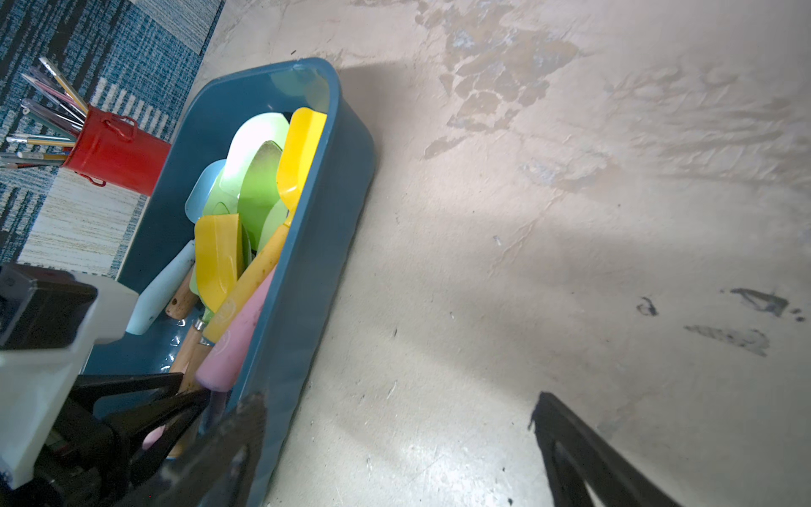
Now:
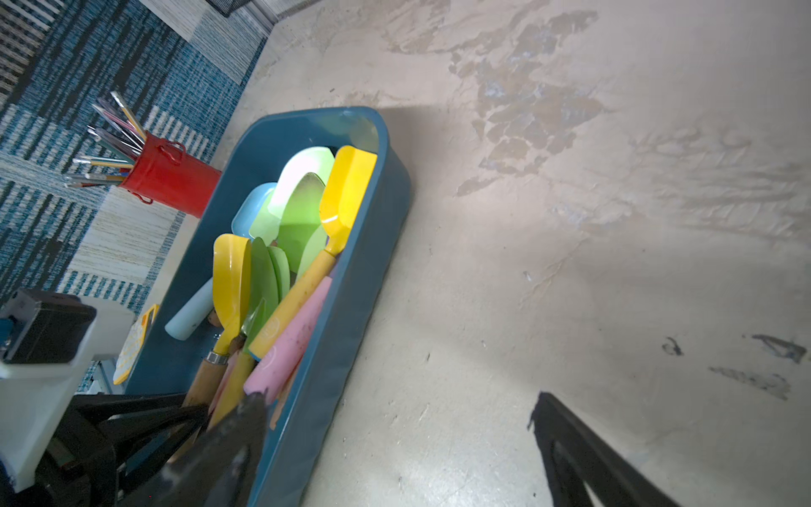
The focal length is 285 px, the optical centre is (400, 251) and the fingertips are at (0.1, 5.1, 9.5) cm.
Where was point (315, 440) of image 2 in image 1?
[280, 424]
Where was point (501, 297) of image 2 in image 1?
[470, 265]
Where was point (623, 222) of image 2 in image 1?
[598, 176]
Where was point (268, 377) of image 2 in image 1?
[222, 362]
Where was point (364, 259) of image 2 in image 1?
[320, 231]
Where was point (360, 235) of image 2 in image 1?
[309, 205]
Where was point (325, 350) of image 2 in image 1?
[278, 331]
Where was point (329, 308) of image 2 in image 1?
[278, 285]
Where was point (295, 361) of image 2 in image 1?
[249, 344]
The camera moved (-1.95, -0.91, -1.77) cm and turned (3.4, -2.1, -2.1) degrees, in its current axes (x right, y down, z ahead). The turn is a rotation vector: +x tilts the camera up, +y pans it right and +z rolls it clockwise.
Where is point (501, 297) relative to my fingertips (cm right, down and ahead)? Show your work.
Same point in image 1: (470, 265)
Lens distortion: small
With the camera's turn undone = (470, 265) rotated by (-3.4, 2.1, 2.1) degrees = (481, 285)
Disparity in x = 481 - 501 = -20 px
Pixels from centre = 481 - 400 = 81 px
Depth = (focal length * move right - pixels from centre * move ahead) / disparity = (285 * (-1.95) - 81 * (-1.77)) / (-20) = (-555.75 - (-143.37)) / (-20) = -412.38 / (-20) = 20.6 cm
Right of the camera: about 7.3 cm
Down from the camera: about 3.1 cm
Offset = (right, down, depth) - fingertips = (7.3, 3.1, 20.6) - (0.1, 5.1, 9.5) = (7.2, -2.0, 11.1) cm
Between the fingers? no
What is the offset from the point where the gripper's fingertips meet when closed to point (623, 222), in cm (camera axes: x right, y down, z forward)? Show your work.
Same point in image 1: (598, 176)
Lens distortion: small, but non-square pixels can throw off triangulation
Estimated depth: about 17.6 cm
Right of the camera = (x - centre x) * depth / focal length = (623 - 400) * 17.6 / 285 = 13.8 cm
Down from the camera = (y - centre y) * depth / focal length = (222 - 251) * 17.6 / 285 = -1.8 cm
Offset = (right, down, depth) - fingertips = (13.8, -1.8, 17.6) - (0.1, 5.1, 9.5) = (13.7, -6.9, 8.1) cm
Between the fingers? no
